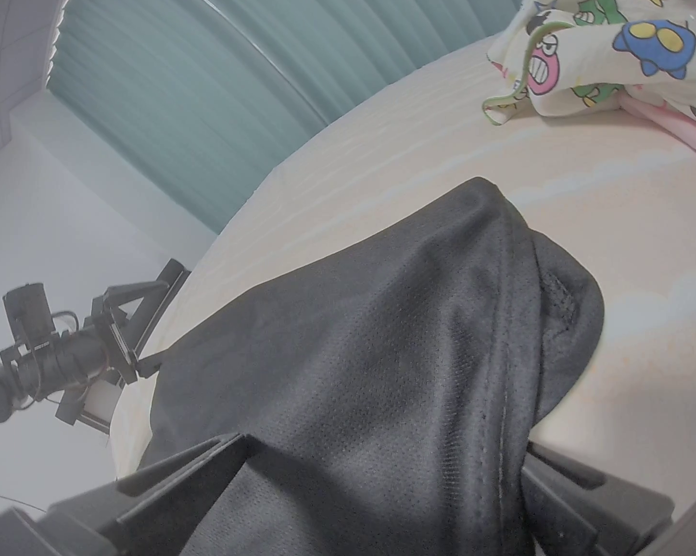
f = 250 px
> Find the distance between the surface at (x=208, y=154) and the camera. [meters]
Roughly 1.706 m from the viewpoint.
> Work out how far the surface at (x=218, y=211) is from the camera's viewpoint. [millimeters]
Its depth is about 2161 mm.
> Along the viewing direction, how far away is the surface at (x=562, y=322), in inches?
About 2.6 in.
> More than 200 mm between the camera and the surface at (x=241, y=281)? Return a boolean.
true
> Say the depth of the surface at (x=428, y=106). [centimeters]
About 33.0 cm.
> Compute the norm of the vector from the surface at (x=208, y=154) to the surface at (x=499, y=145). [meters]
Looks like 2.133 m.
